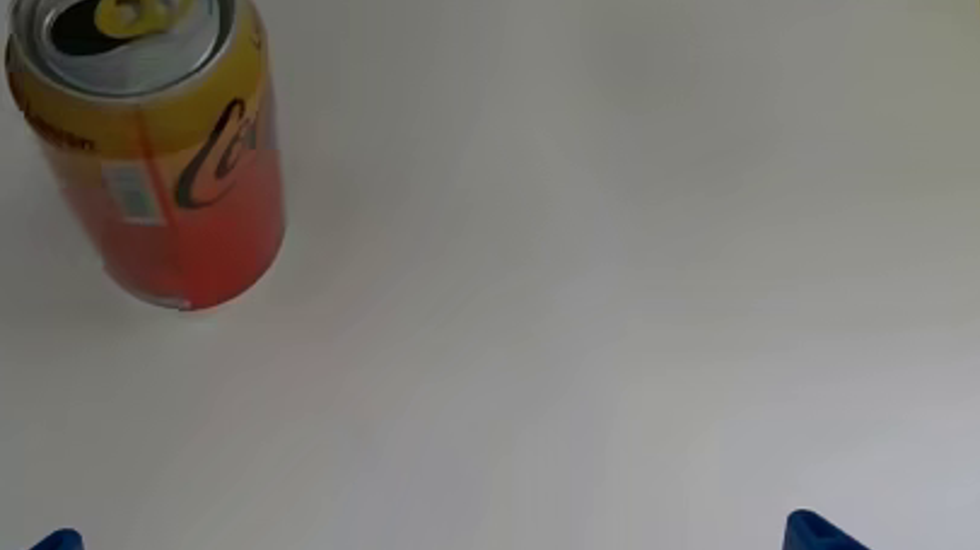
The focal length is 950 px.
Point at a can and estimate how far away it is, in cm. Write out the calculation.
Pixel: (148, 121)
Edges: (53, 170), (266, 57)
Span in the image = sqrt((266 - 53)**2 + (170 - 57)**2) = 241 px
Actual span ~ 6.2 cm
Depth = focal length * actual span / span in the image = 950 * 6.2 / 241 = 24.4 cm
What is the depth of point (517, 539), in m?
0.31
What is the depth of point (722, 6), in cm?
41.6
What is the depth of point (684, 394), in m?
0.34
